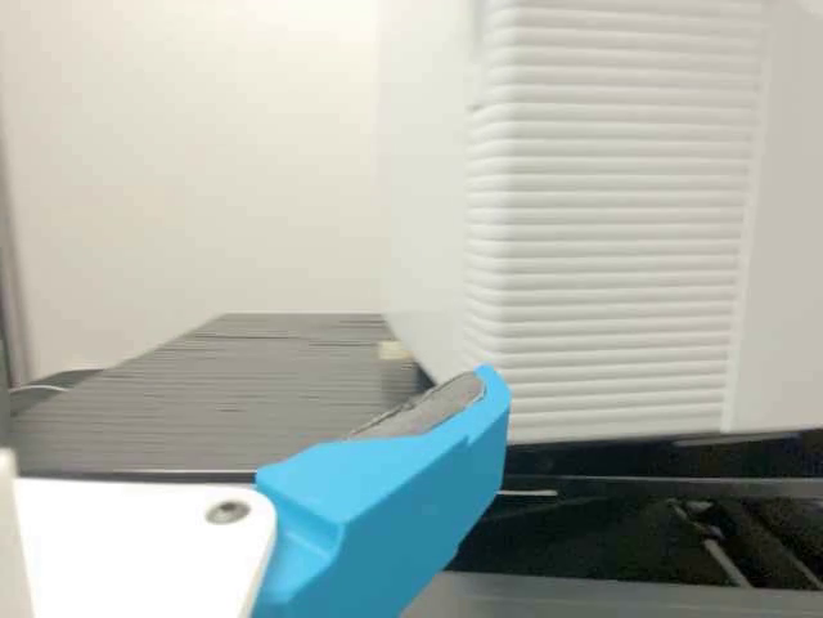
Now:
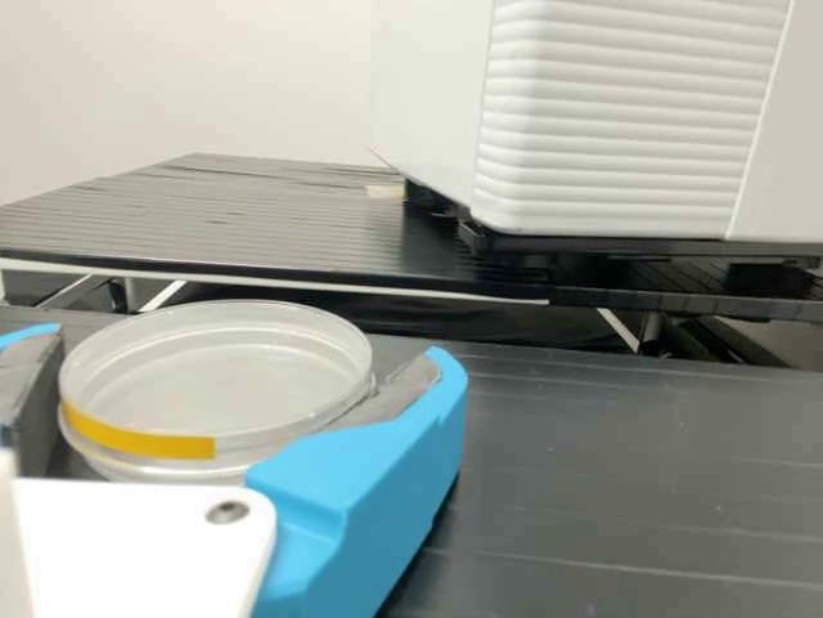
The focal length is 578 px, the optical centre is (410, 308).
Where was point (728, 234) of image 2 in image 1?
[725, 428]
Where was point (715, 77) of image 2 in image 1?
[683, 287]
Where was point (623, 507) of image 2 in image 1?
out of view
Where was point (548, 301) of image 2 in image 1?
[556, 492]
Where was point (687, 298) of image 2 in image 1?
[699, 483]
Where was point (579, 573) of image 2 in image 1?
out of view
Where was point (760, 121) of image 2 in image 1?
[738, 321]
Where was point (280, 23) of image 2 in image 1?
[301, 191]
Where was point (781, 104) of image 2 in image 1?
[756, 304]
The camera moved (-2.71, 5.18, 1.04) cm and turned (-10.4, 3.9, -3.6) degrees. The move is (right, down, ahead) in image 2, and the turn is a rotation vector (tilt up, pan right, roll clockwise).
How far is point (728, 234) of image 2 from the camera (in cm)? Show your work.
Same point in image 1: (725, 428)
Lens distortion: small
Without the rotation = (725, 428) rotated by (10.4, -3.9, 3.6) degrees = (665, 336)
Disparity in y = 336 - 234 = 102 px
Pixels from centre = 336 - 308 = 28 px
Depth = (focal length · move down - pixels from centre · move ahead) / disparity = (578 · 5.18 - 28 · 1.04) / 102 = (2994.04 - 29.12) / 102 = 2964.92 / 102 = 29.1 cm
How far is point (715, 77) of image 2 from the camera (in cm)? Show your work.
Same point in image 1: (683, 287)
Lens distortion: small
Without the rotation = (683, 287) rotated by (10.4, -3.9, 3.6) degrees = (645, 198)
Disparity in y = 198 - 77 = 121 px
Pixels from centre = 198 - 308 = -110 px
Depth = (focal length · move down - pixels from centre · move ahead) / disparity = (578 · 5.18 - (-110) · 1.04) / 121 = (2994.04 - (-114.4)) / 121 = 3108.44 / 121 = 25.7 cm
